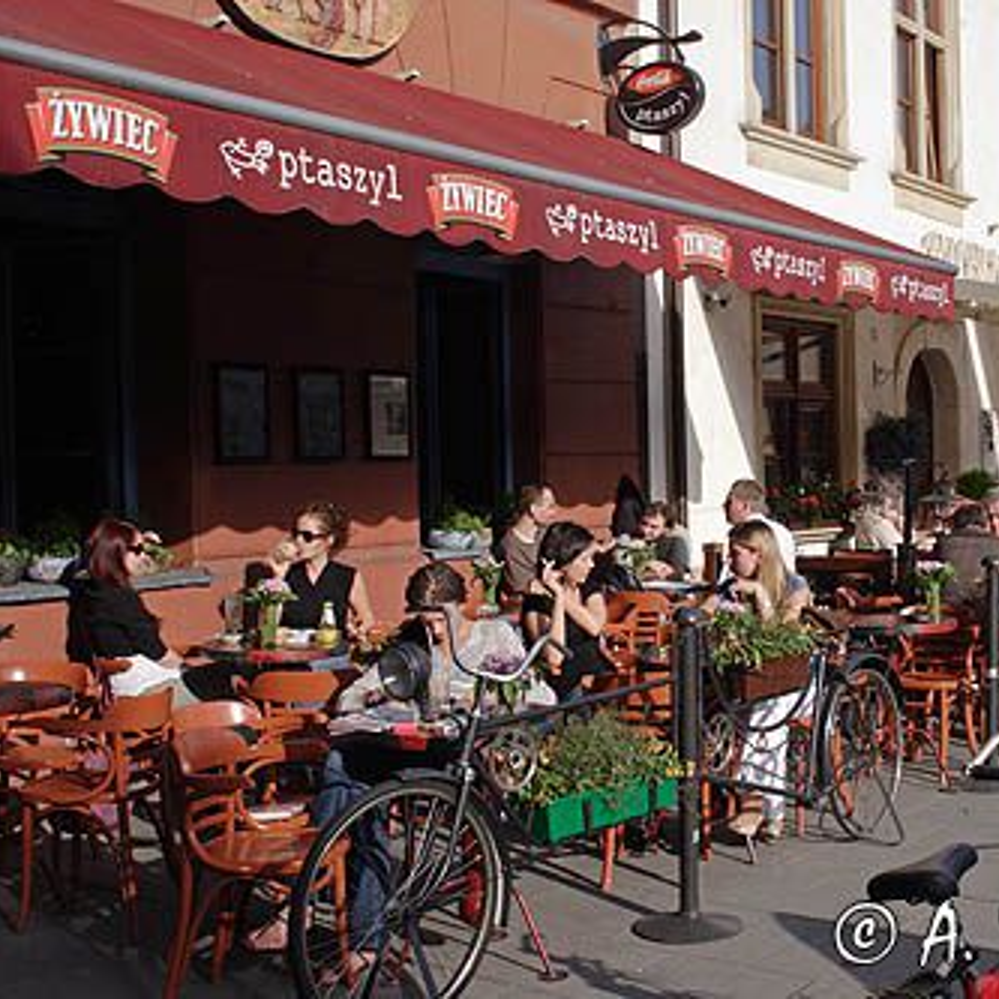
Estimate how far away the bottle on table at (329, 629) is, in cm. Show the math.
Endpoints: (328, 601), (327, 650)
Physical span ~ 24.0 cm
Apparent span = sqrt((328 - 327)**2 + (650 - 601)**2) = 49 px
Focal length ~ 1560 px
Distance from the camera = focal length * physical span / apparent span = 1560 * 24.0 / 49 = 764.1 cm
